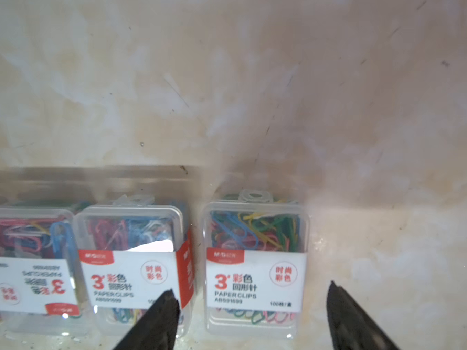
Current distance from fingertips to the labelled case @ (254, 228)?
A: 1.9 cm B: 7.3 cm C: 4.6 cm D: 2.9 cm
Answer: D
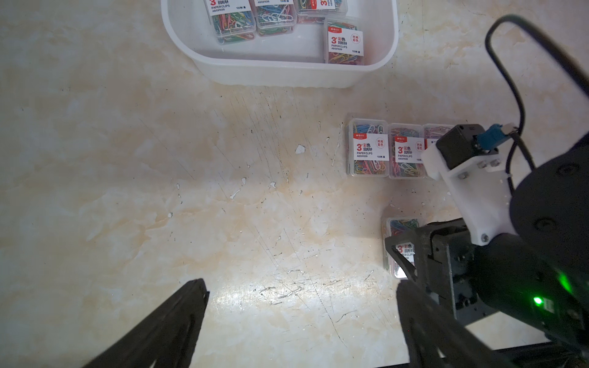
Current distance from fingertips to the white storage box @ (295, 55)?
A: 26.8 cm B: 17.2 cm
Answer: A
